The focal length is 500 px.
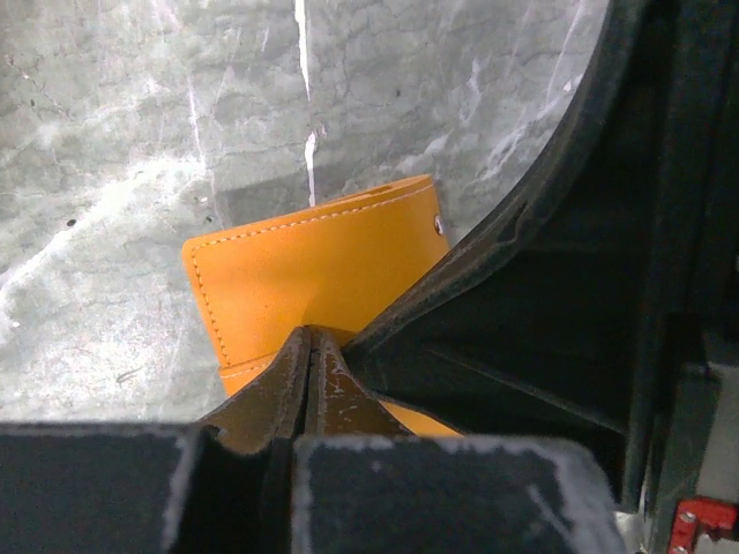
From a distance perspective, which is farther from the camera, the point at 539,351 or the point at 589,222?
the point at 539,351

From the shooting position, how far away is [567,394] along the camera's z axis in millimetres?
102

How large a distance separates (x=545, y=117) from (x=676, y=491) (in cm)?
12.0

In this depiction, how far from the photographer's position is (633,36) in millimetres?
63

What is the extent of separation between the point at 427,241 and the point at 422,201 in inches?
0.48

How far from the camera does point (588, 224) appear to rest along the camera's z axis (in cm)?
8.2

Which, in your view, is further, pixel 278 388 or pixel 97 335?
pixel 97 335

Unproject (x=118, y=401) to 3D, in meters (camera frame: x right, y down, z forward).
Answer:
(-0.093, 0.046, 0.177)

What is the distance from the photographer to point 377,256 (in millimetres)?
148

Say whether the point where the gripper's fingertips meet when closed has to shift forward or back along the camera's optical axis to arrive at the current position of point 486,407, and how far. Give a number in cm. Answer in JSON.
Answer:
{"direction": "back", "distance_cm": 2.5}

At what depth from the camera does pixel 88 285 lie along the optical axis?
0.16 meters

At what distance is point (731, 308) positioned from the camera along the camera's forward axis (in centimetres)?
7.2

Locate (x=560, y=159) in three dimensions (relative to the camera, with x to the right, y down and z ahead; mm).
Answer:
(29, -18, 77)

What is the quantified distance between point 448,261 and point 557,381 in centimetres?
3.5

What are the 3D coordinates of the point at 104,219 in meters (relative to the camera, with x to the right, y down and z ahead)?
(-0.088, -0.019, 0.159)

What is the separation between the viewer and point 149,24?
145 mm

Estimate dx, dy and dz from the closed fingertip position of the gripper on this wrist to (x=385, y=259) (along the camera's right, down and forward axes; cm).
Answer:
(2.0, -2.4, 0.0)

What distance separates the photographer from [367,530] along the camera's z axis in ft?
0.10

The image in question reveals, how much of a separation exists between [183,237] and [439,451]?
0.15m

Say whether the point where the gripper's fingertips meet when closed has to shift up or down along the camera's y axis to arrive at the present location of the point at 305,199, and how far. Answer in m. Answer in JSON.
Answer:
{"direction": "up", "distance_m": 0.044}

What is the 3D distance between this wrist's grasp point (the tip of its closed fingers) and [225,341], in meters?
0.03

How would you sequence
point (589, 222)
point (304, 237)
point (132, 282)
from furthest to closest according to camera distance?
1. point (132, 282)
2. point (304, 237)
3. point (589, 222)

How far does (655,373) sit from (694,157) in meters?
0.04

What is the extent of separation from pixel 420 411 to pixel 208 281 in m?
0.07

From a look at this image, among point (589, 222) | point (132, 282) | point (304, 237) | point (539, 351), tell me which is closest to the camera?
point (589, 222)

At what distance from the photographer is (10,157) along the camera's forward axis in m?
0.15

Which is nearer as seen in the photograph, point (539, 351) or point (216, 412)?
point (216, 412)
